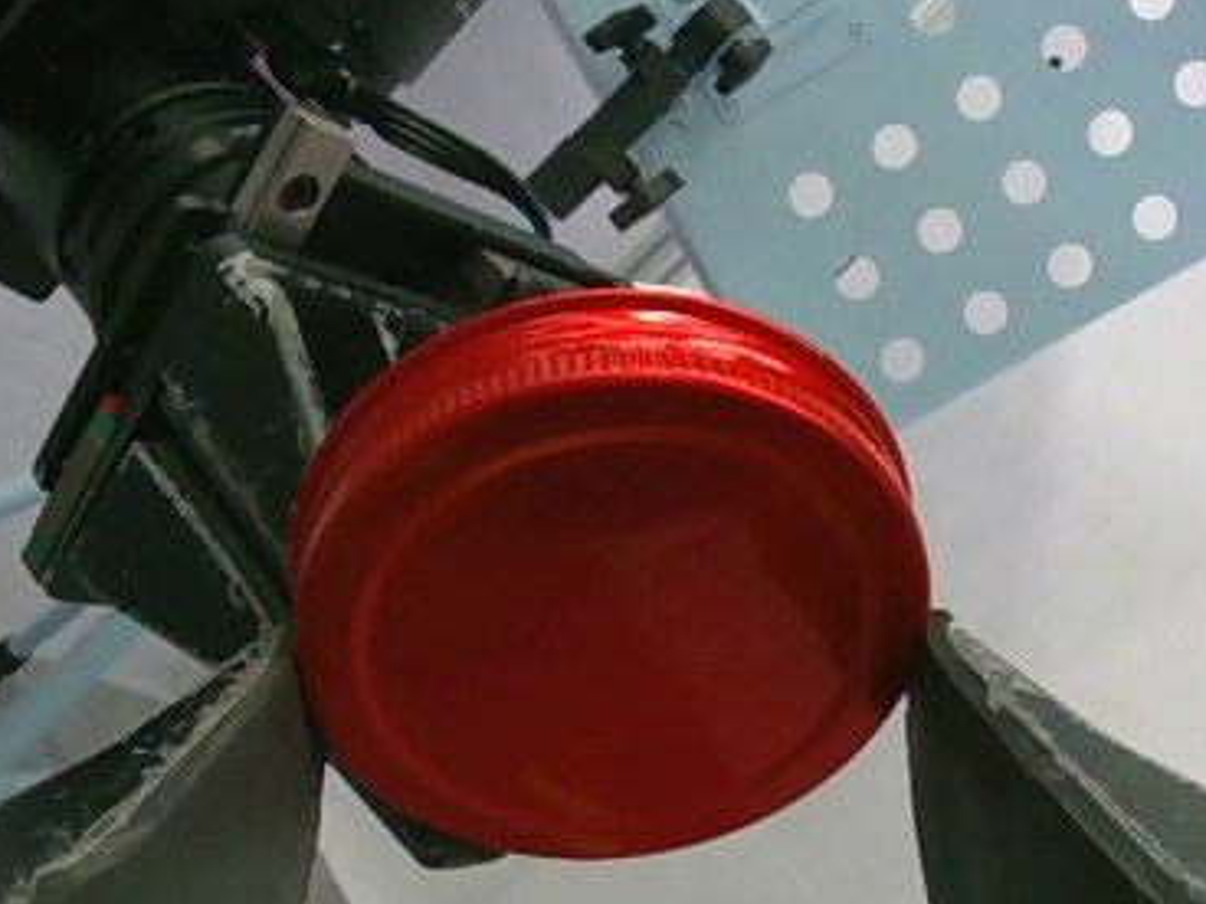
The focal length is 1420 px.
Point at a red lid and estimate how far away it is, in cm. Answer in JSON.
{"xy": [611, 574], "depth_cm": 13.2}
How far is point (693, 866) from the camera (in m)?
0.853
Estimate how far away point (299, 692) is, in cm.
13.5
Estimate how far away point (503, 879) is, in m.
0.900
